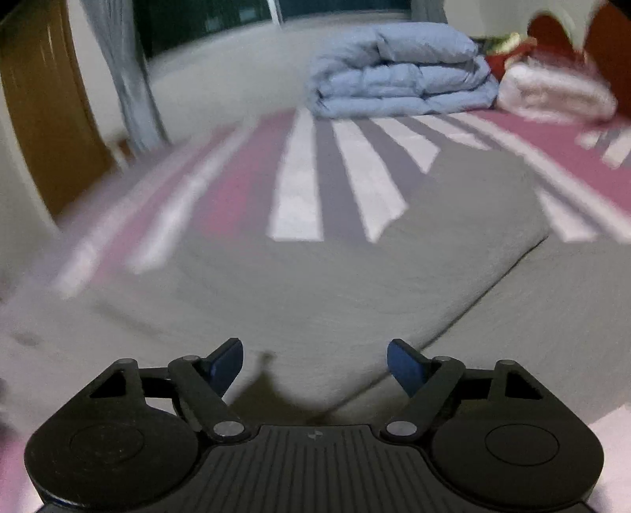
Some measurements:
(1) What's the camera depth reading for the folded light blue quilt at 398,71? Round it. Spell it out.
Solution: Twenty-four inches
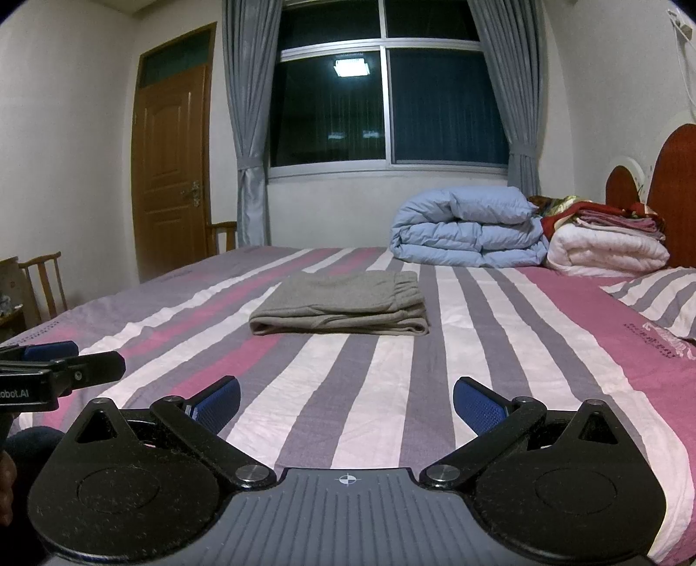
(2) What's the camera depth reading for the pants at 343,307? Round it. Spell it out.
Solution: Twenty inches
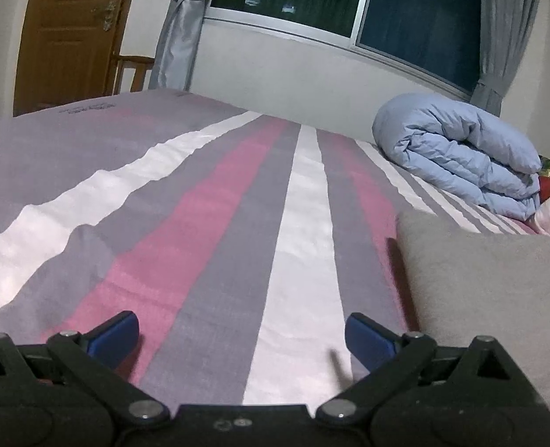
(3) What's the camera depth reading for the wooden door at 75,23? Round it. Spell it out.
Solution: Fifty-three inches
